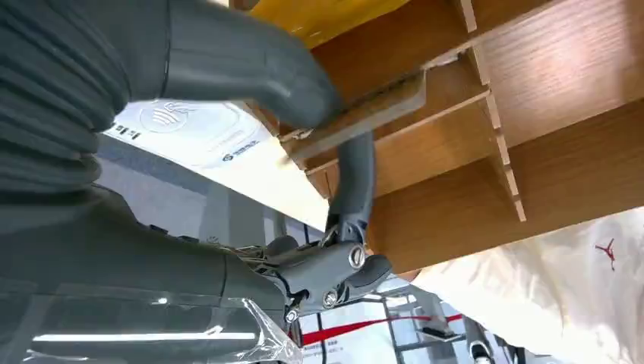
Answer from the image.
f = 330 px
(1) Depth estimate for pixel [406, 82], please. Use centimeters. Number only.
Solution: 14
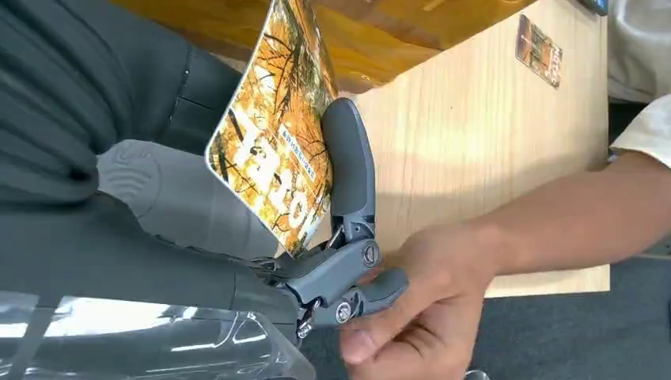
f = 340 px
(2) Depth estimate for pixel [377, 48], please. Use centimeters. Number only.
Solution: 18
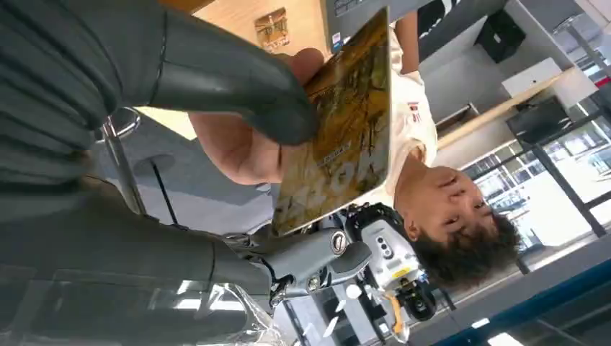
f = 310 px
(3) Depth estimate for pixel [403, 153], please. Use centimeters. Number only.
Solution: 72
